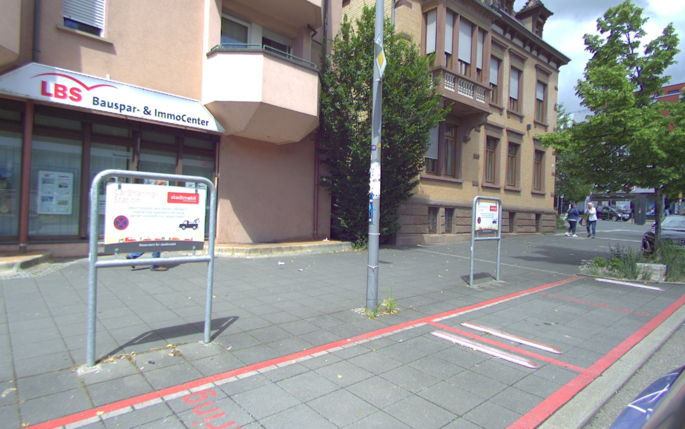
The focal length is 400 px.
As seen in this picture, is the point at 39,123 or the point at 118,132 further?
the point at 118,132

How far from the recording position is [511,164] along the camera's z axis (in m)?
19.0

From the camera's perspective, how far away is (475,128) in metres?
16.4

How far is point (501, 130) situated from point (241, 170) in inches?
482

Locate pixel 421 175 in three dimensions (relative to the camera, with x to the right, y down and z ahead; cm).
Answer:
(275, -133, 1417)

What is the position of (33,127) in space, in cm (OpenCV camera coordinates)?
(-610, -165, 753)

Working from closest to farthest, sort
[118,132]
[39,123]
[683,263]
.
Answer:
[39,123]
[118,132]
[683,263]

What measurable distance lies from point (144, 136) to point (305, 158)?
4.64 meters

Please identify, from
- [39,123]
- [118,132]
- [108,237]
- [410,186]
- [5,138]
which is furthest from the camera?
[410,186]

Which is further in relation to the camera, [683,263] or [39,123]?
[683,263]

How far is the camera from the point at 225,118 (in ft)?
31.3

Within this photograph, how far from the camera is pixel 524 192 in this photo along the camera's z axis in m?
19.6

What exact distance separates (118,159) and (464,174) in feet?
40.1

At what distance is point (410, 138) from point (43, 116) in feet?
28.2

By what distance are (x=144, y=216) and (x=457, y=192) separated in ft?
44.7

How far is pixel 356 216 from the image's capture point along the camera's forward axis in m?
12.3

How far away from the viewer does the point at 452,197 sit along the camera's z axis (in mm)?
15439

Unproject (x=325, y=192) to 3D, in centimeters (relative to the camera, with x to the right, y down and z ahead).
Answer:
(-57, -69, 1285)

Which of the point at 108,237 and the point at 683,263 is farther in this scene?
the point at 683,263

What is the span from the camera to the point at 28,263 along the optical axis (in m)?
6.66

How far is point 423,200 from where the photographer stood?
14159 millimetres

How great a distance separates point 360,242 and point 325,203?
166cm

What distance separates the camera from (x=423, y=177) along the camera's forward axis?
14.3 m
